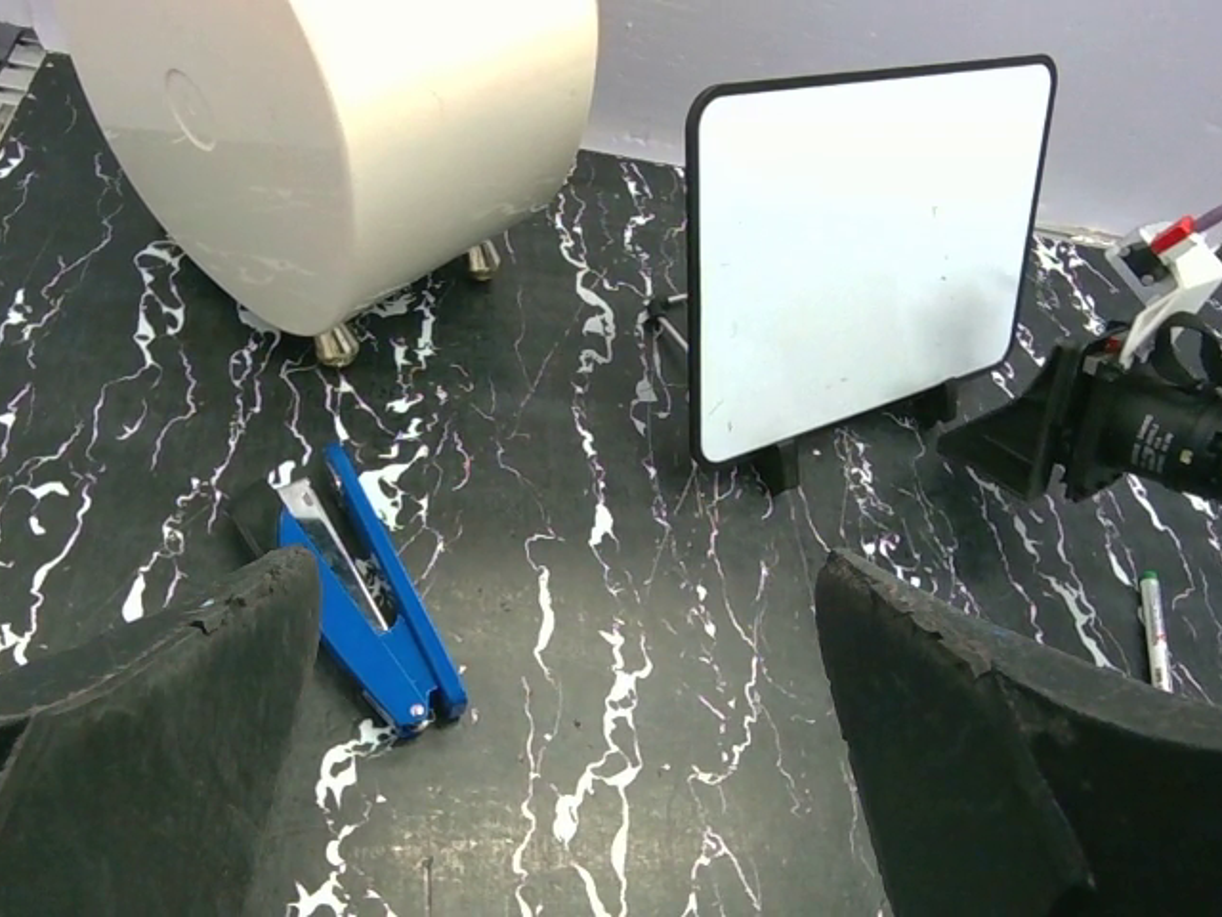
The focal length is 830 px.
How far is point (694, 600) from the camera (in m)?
0.463
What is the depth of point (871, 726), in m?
0.121
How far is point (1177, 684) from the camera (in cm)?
51.6
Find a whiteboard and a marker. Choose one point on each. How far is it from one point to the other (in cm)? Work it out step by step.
Whiteboard: pixel (865, 172), depth ~ 46.7 cm
Marker: pixel (1152, 616), depth ~ 53.6 cm
Gap in the image plane ~ 34.0 cm
Depth gap = 53.6 - 46.7 = 6.9 cm
Distance = sqrt(gap in the image plane**2 + depth gap**2) = sqrt(34.0**2 + 6.9**2) = 34.7 cm
